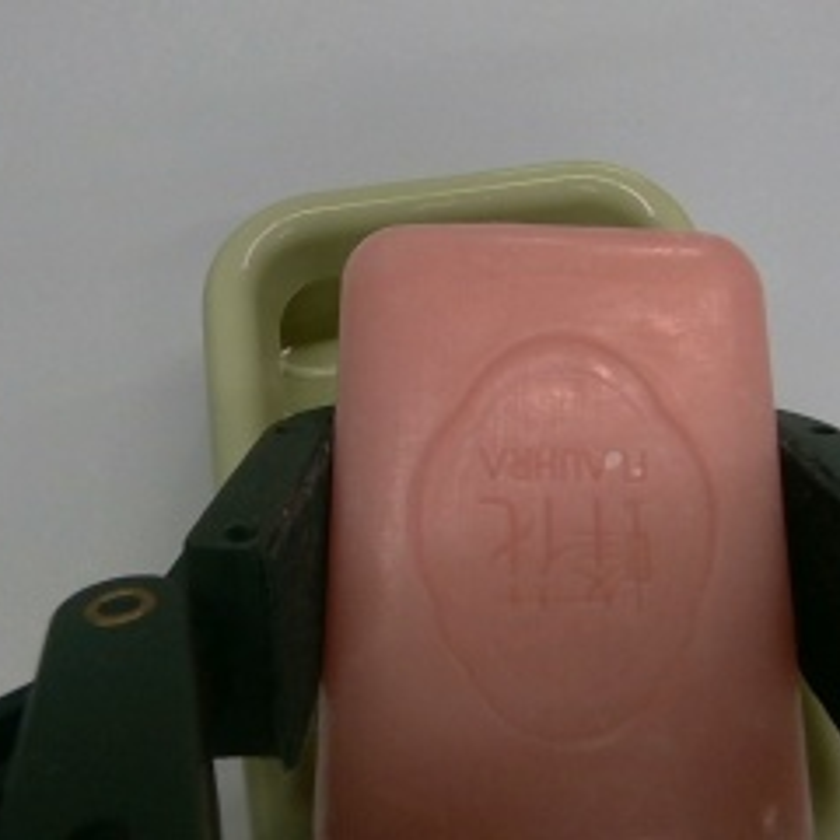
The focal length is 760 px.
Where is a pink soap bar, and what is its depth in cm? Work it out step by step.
Pixel: (561, 687)
Opposite edges: (334, 532), (782, 532)
Apparent span = 782 - 334 = 448 px
Physical span: about 4.8 cm
Depth = focal length * physical span / apparent span = 760 * 4.8 / 448 = 8.1 cm
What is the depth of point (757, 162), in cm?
17.7
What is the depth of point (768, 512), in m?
0.082
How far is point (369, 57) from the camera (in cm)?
18.2
